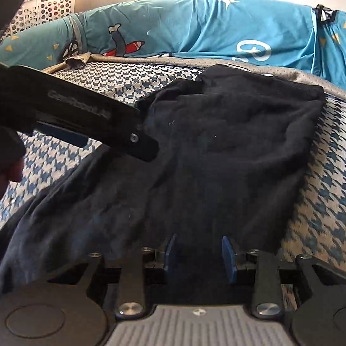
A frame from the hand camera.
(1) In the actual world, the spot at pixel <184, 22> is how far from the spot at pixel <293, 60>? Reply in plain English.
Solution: A straight line from the spot at pixel <184, 22> to the spot at pixel <293, 60> would be 26.4 cm long.
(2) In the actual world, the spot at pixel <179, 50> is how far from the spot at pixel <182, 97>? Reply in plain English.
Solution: A straight line from the spot at pixel <179, 50> to the spot at pixel <182, 97> would be 28.3 cm long.
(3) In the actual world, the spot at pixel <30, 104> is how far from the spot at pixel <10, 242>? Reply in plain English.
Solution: A straight line from the spot at pixel <30, 104> to the spot at pixel <10, 242> would be 14.4 cm long.
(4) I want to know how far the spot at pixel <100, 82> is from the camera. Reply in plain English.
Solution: In this image, the depth of the spot at pixel <100, 82> is roughly 44.9 cm.
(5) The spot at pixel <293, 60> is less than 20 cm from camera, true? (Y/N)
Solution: N.
